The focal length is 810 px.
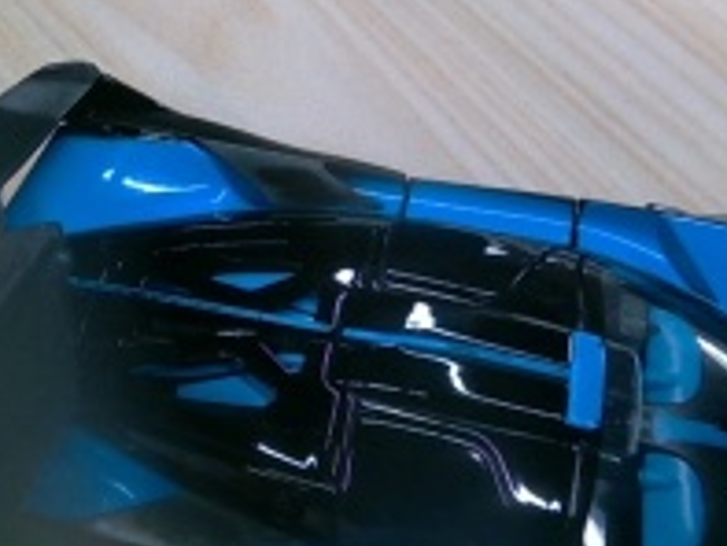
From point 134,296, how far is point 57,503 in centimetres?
2.7

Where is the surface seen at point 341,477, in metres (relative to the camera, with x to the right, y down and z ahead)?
(-0.003, 0.023, 0.091)

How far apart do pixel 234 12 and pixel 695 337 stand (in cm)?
11.1

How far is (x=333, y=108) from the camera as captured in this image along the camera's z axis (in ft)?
0.50

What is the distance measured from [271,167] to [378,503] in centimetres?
4.9

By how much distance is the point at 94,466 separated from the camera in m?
0.09

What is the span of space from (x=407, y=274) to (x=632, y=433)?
0.03 meters

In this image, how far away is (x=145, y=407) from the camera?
9.7cm

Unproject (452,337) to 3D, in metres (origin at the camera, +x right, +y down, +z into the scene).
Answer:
(0.010, 0.007, 0.094)

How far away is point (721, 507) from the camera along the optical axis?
9.7 centimetres

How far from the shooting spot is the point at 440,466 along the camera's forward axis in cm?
9.1

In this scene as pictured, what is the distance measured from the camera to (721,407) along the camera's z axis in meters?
0.10

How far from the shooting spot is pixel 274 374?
9.5cm

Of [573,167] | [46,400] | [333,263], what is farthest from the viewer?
[573,167]

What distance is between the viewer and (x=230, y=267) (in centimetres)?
10.4

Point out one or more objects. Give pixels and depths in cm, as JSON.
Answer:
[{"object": "blue toy car", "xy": [400, 400], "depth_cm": 9.2}]

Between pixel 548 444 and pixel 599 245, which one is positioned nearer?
pixel 548 444

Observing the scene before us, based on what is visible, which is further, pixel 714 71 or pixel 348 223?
pixel 714 71
